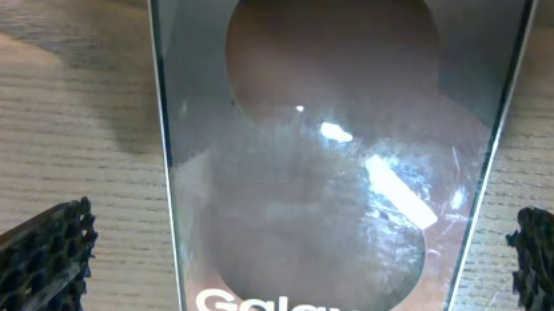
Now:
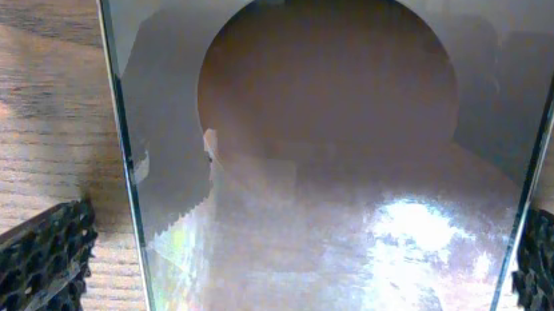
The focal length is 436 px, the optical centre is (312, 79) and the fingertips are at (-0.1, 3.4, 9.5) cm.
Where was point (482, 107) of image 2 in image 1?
[459, 60]
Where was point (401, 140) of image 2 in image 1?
[392, 89]
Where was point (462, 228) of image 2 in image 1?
[441, 165]
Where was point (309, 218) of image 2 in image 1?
[314, 155]
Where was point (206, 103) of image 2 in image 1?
[232, 57]
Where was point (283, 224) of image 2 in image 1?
[291, 161]
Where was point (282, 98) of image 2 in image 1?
[294, 51]
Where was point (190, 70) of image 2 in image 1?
[218, 30]
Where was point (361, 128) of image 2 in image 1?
[359, 78]
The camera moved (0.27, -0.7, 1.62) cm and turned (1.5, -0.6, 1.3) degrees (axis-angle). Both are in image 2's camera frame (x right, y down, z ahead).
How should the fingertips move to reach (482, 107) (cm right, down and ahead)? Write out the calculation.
In image 1: (459, 60)
Lens distortion: small
Corrected for the turn = (459, 60) rotated by (-1.5, 0.6, -1.3) degrees = (464, 68)
Disparity in y = 68 - 107 = -39 px
Pixels from centre = 68 - 79 = -11 px
Depth = (focal length * move down - pixels from centre * move ahead) / disparity = (436 * (-0.7) - (-11) * 1.62) / (-39) = (-305.2 - (-17.82)) / (-39) = -287.38 / (-39) = 7.4 cm
Right of the camera = (x - centre x) * depth / focal length = (482 - 312) * 7.4 / 436 = 2.9 cm
Down from the camera = (y - centre y) * depth / focal length = (107 - 79) * 7.4 / 436 = 0.5 cm
From the fingertips = (right, down, depth) - fingertips = (2.9, 0.5, 7.4) - (-0.1, 3.4, 9.5) = (3.0, -2.9, -2.1) cm
Between the fingers? no
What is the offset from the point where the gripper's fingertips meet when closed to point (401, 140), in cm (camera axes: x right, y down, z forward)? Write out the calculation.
In image 1: (392, 89)
Lens distortion: small
Corrected for the turn = (392, 89) rotated by (-1.5, 0.6, -1.3) degrees = (397, 99)
Disparity in y = 99 - 140 = -41 px
Pixels from centre = 99 - 79 = 20 px
Depth = (focal length * move down - pixels from centre * move ahead) / disparity = (436 * (-0.7) - 20 * 1.62) / (-41) = (-305.2 - 32.4) / (-41) = -337.6 / (-41) = 8.2 cm
Right of the camera = (x - centre x) * depth / focal length = (401 - 312) * 8.2 / 436 = 1.7 cm
Down from the camera = (y - centre y) * depth / focal length = (140 - 79) * 8.2 / 436 = 1.1 cm
From the fingertips = (right, down, depth) - fingertips = (1.7, 1.1, 8.2) - (-0.1, 3.4, 9.5) = (1.8, -2.3, -1.3) cm
Between the fingers? no
